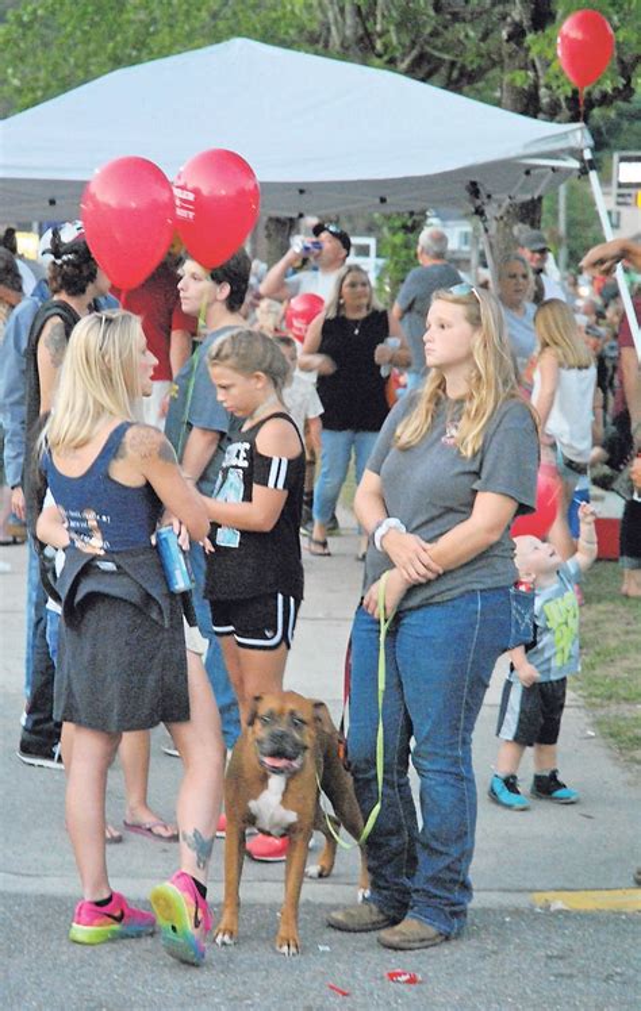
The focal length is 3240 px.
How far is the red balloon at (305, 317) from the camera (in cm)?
2417.2
